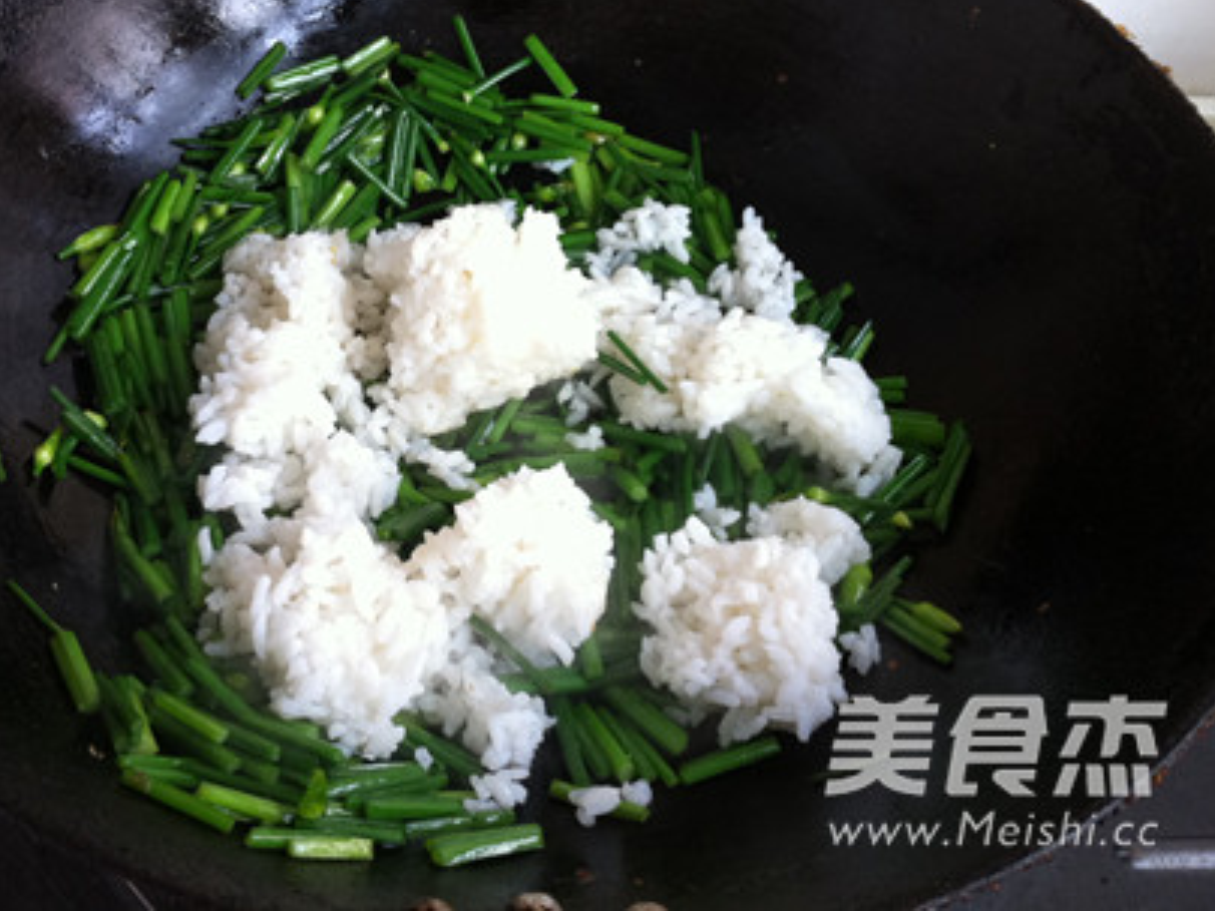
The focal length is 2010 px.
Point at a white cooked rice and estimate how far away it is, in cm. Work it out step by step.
Location: (521, 536)
Edges: (203, 440), (876, 482)
Apparent size = √((876 - 203)² + (482 - 440)²) = 674 px
True size ≈ 14.2 cm
Distance from the camera = focal length · true size / apparent size = 2010 · 14.2 / 674 = 42.3 cm
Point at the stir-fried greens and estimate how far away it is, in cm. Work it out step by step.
Location: (630, 470)
Edges: (61, 326), (954, 623)
Apparent size = √((954 - 61)² + (623 - 326)²) = 941 px
True size ≈ 20.4 cm
Distance from the camera = focal length · true size / apparent size = 2010 · 20.4 / 941 = 43.6 cm
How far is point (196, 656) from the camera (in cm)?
39.6
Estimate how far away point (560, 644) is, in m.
0.399
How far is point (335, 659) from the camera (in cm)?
38.3
